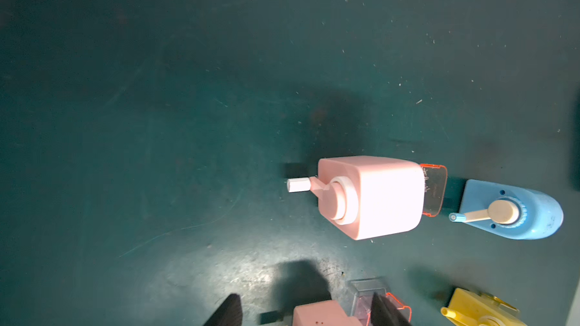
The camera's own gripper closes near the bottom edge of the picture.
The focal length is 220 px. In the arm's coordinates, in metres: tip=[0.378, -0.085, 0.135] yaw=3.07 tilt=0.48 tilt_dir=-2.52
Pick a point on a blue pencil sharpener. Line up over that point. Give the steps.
Blue pencil sharpener: pixel (515, 212)
Spot straight below the gripper: (260, 223)
Offset right in the picture ≈ 0.268 m
Offset up in the picture ≈ -0.002 m
Picture right, in the arm's axes = (cos(yaw), sin(yaw)) = (cos(3.07), sin(3.07)) = (-0.997, 0.072)
Picture up, in the arm's axes = (-sin(yaw), cos(yaw)) = (-0.072, -0.997)
Move = offset right * picture right + offset up * picture up = 0.268 * (-0.997, 0.072) + (-0.002) * (-0.072, -0.997) = (-0.267, 0.021) m
Goal = tip + move = (0.378, -0.085) + (-0.267, 0.021) = (0.111, -0.064) m
Length of the move = sqrt((-0.267)^2 + 0.021^2) = 0.268 m
Lined up before moving (within 0.02 m)? 0.268 >= 0.02, so no
